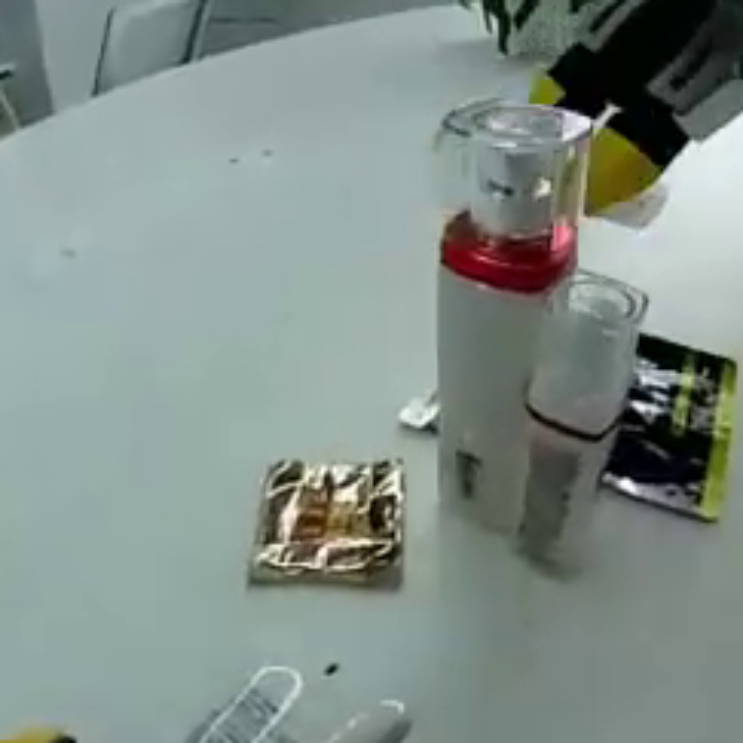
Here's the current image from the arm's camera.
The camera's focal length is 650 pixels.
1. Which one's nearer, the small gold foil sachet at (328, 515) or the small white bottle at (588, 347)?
The small white bottle
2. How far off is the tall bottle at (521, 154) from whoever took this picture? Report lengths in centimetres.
16.7 cm
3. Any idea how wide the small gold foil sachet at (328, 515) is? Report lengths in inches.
2.5 in
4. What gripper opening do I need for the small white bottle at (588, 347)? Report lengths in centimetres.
2.9 cm
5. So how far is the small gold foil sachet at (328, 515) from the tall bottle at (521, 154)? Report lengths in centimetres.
17.2 cm
